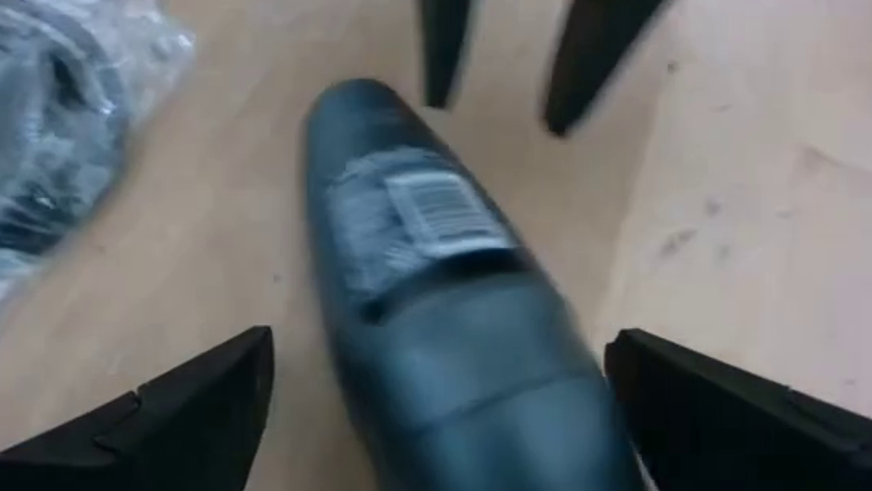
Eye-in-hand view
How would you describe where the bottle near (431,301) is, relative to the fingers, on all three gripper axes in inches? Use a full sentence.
My fingers reach the bottle near (431,301) once I move 0.1 inches to the left, 0.8 inches up and 0.8 inches back.
